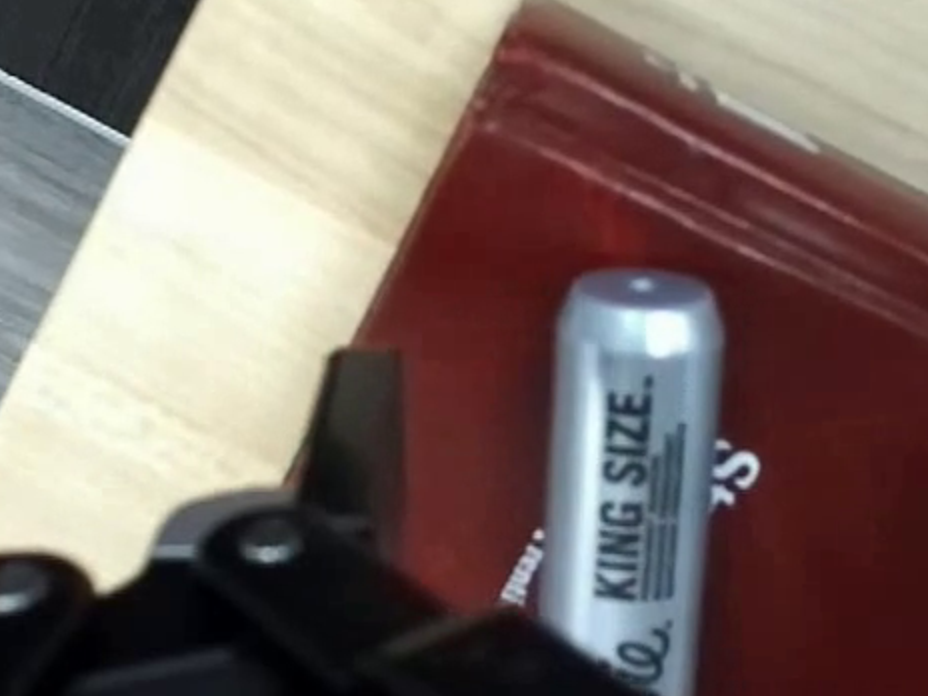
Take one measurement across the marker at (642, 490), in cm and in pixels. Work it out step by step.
Real size ≈ 2.1 cm
Edge pixels: (546, 484), (712, 496)
Apparent size = √((712 − 546)² + (496 − 484)²) = 166 px
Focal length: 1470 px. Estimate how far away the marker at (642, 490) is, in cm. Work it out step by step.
Depth = focal length × real size / apparent size = 1470 × 2.1 / 166 = 18.6 cm
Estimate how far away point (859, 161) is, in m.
0.214
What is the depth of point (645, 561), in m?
0.186
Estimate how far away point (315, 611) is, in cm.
10.6
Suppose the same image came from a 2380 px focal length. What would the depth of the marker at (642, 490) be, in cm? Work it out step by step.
Depth = focal length × real size / apparent size = 2380 × 2.1 / 166 = 30.1 cm
